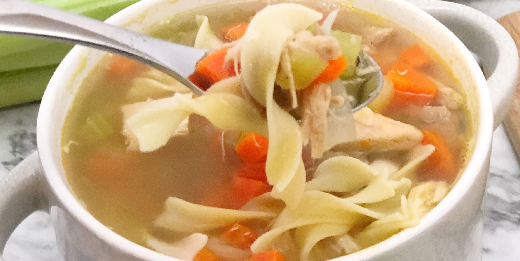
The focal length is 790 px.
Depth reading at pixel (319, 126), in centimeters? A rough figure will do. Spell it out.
twenty-two centimetres
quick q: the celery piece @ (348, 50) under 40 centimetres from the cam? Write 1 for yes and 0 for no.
1
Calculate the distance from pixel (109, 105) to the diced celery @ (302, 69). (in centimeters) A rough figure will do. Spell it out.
eight centimetres
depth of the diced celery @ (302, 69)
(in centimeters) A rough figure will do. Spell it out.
twenty-two centimetres
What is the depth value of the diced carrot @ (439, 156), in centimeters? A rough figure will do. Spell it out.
twenty-five centimetres
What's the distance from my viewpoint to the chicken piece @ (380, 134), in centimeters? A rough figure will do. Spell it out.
twenty-six centimetres
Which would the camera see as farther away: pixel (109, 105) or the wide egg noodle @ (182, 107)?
pixel (109, 105)
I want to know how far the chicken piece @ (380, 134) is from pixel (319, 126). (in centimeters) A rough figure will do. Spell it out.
four centimetres
